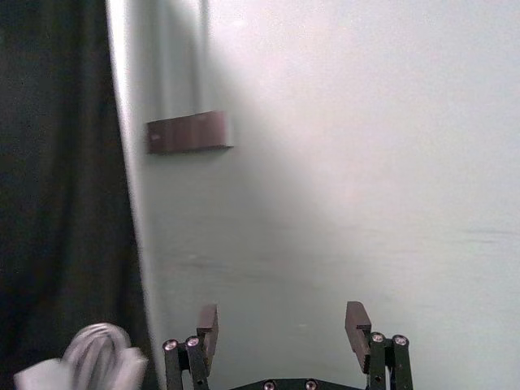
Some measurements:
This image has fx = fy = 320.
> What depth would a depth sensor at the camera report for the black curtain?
The depth at the black curtain is 83.6 cm.
